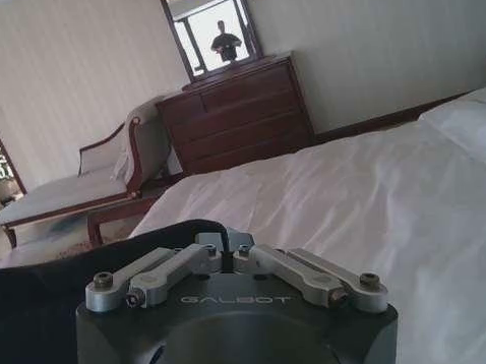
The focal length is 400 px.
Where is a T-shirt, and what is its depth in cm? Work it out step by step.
Pixel: (224, 41)
Edges: (222, 60), (227, 34)
Apparent size = √((227 − 222)² + (60 − 34)²) = 26 px
Real size ≈ 22.1 cm
Depth = focal length × real size / apparent size = 400 × 22.1 / 26 = 340.0 cm
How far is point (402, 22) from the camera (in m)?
3.062
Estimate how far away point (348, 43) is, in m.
3.203
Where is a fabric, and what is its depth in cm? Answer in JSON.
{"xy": [75, 190], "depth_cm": 352.0}
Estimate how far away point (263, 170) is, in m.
1.566
